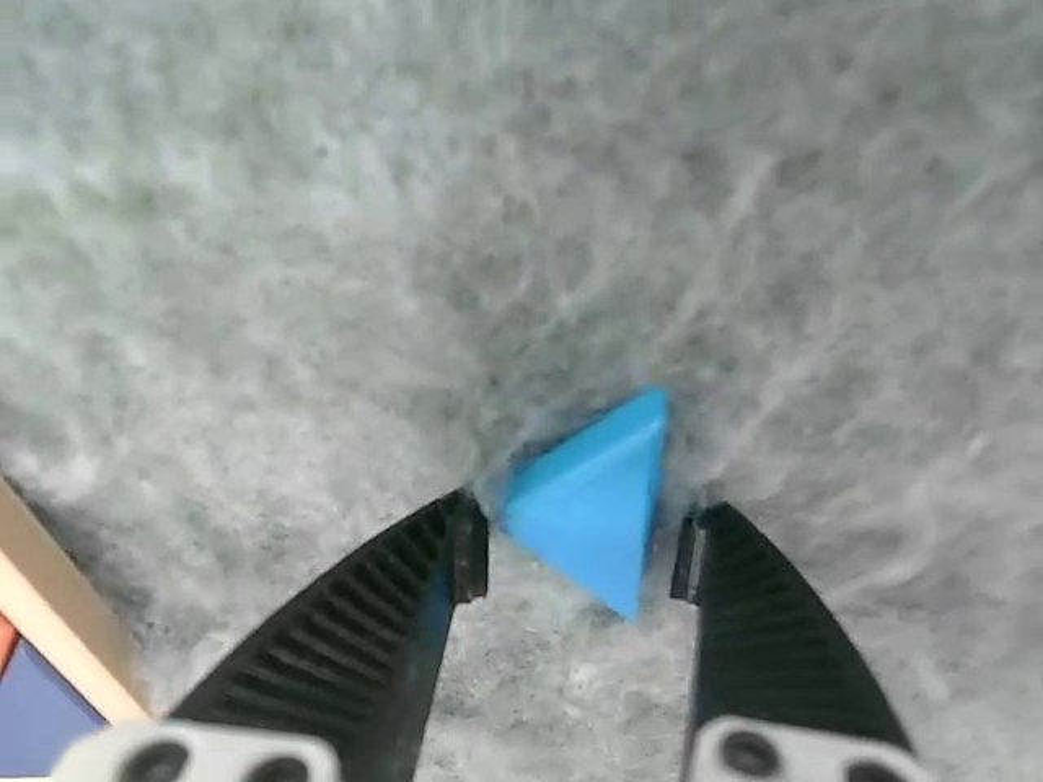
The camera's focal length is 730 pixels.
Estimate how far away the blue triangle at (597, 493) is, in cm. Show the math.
True size ~ 2.2 cm
Edges: (510, 478), (658, 505)
Apparent size = sqrt((658 - 510)**2 + (505 - 478)**2) = 150 px
Distance from the camera = focal length * true size / apparent size = 730 * 2.2 / 150 = 10.7 cm
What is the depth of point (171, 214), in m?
0.089
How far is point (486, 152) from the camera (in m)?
0.083
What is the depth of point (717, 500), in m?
0.112
